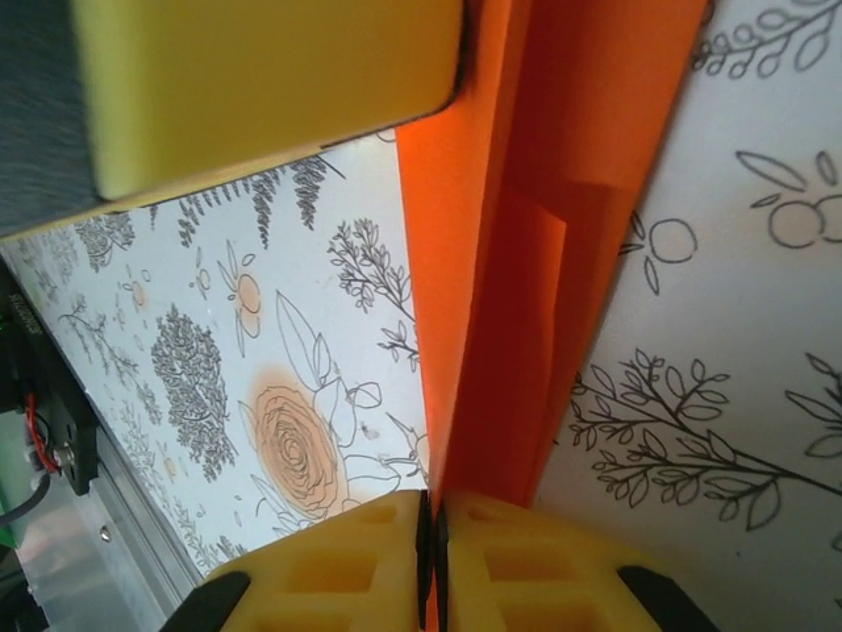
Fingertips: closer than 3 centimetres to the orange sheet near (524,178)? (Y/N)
N
